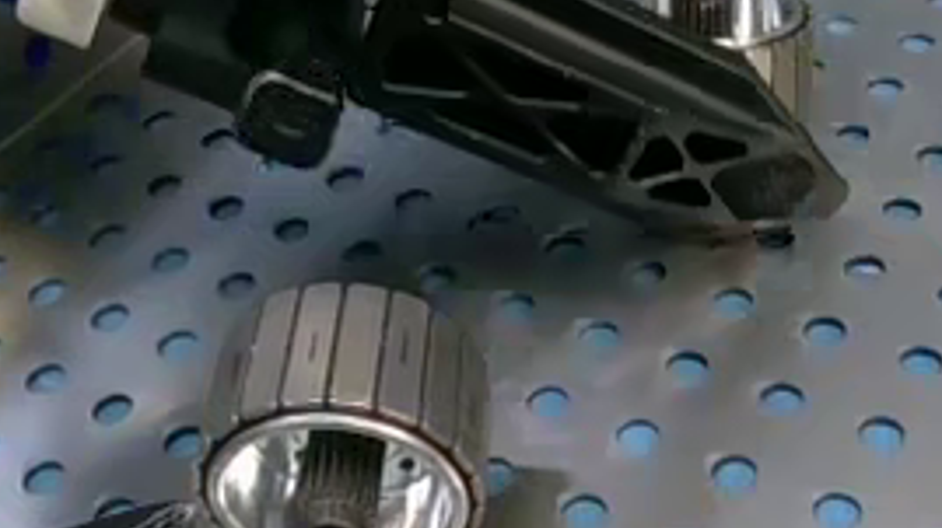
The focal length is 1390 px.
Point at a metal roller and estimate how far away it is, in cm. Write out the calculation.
Position in the image: (348, 386)
Edges: (210, 426), (486, 439)
Span in pixels = sqrt((486 - 210)^2 + (439 - 426)^2) = 276 px
True span ≈ 3.3 cm
Distance = focal length * true span / span in pixels = 1390 * 3.3 / 276 = 16.6 cm
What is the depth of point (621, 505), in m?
0.191
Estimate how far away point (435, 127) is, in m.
0.195
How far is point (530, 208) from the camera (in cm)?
23.3
